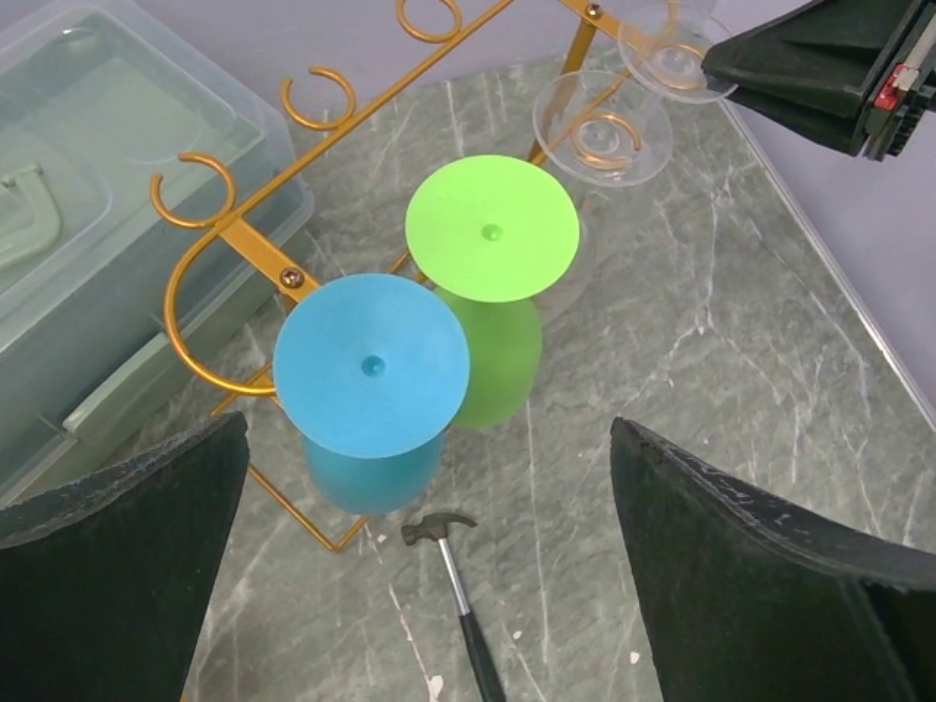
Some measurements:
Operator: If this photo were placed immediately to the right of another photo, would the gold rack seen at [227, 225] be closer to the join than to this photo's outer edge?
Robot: Yes
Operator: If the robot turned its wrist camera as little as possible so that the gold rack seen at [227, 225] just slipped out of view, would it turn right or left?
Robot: Right
